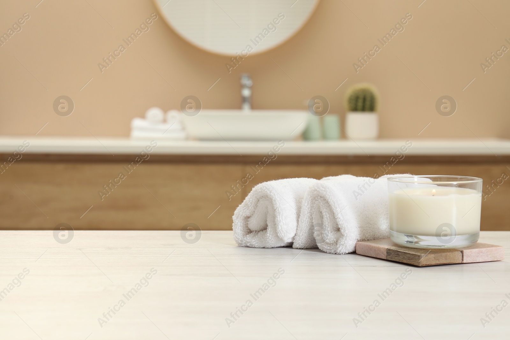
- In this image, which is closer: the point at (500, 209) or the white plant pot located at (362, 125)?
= point at (500, 209)
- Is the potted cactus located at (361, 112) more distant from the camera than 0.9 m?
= yep
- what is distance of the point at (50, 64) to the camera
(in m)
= 2.21
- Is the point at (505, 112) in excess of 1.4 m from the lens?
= yep
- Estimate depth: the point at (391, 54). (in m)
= 2.20
